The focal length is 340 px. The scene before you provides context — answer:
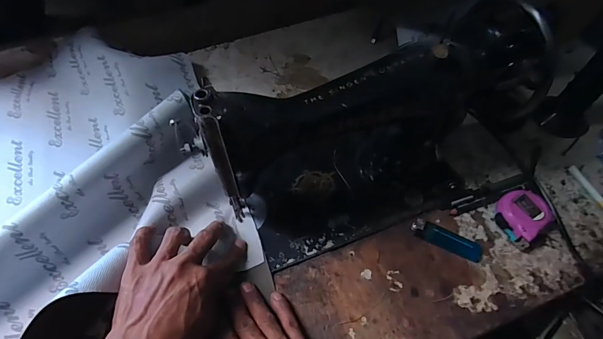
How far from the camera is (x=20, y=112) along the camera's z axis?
0.545 metres

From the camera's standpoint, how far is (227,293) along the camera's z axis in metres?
0.375

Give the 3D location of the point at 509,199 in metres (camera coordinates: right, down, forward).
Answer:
(0.254, 0.037, 0.411)

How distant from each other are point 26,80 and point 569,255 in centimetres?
84.5

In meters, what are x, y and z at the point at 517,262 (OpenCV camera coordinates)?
(0.258, 0.112, 0.400)

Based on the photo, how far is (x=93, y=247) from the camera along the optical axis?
0.420 meters

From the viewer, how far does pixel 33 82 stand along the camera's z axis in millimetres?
586

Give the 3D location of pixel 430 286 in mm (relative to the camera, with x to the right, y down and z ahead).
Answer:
(150, 136, 388)

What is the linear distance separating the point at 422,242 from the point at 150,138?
360mm

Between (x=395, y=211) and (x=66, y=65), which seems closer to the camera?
(x=395, y=211)

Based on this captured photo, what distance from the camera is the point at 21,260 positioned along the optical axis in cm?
37.7

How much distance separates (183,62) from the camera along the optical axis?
0.560 m

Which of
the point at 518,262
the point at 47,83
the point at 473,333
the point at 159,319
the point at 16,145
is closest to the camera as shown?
the point at 159,319

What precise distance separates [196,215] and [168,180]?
5.5cm

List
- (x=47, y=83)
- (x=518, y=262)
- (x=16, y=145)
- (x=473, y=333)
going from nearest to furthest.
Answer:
(x=473, y=333) → (x=518, y=262) → (x=16, y=145) → (x=47, y=83)

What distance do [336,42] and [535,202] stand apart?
16.01 inches

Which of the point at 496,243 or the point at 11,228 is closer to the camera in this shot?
the point at 11,228

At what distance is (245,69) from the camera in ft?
1.950

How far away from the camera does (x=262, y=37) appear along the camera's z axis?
2.083ft

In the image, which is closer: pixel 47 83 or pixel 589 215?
pixel 589 215

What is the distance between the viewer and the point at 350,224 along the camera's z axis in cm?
43.5

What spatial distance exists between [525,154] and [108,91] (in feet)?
2.021

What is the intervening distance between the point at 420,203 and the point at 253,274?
0.235m
